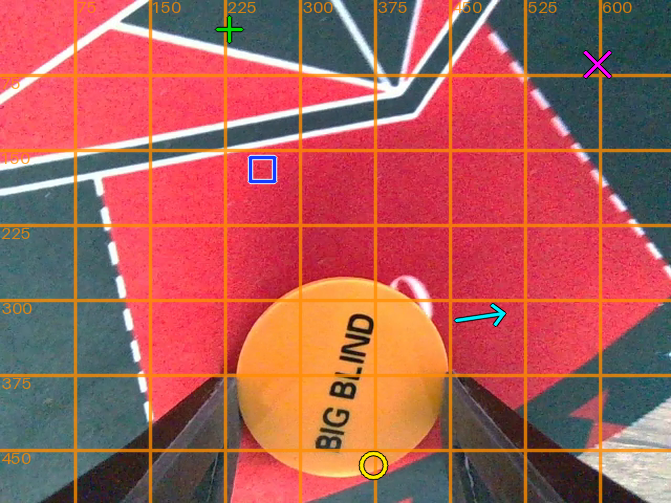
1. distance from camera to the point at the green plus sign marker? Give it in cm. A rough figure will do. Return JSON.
{"estimate_cm": 8}
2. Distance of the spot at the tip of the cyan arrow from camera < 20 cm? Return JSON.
{"estimate": true}
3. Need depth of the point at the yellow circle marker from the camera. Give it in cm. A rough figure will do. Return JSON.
{"estimate_cm": 9}
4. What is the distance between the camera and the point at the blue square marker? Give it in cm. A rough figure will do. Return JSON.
{"estimate_cm": 9}
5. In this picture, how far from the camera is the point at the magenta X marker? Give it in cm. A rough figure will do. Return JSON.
{"estimate_cm": 9}
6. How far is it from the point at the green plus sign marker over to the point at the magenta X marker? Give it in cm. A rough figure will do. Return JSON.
{"estimate_cm": 8}
